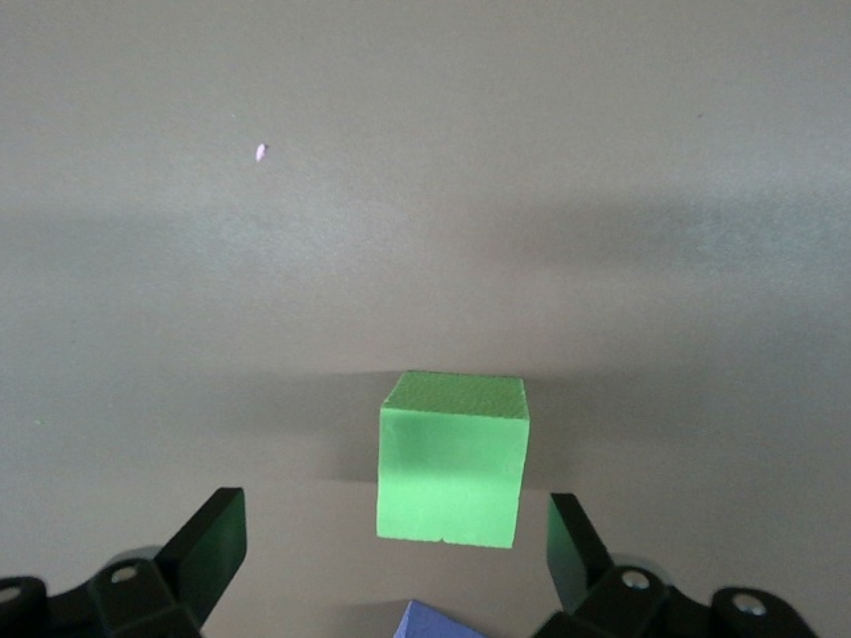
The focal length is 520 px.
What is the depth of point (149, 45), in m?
0.255
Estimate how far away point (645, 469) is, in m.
0.269
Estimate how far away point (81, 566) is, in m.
0.315
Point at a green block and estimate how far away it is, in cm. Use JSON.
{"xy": [454, 428], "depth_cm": 21.2}
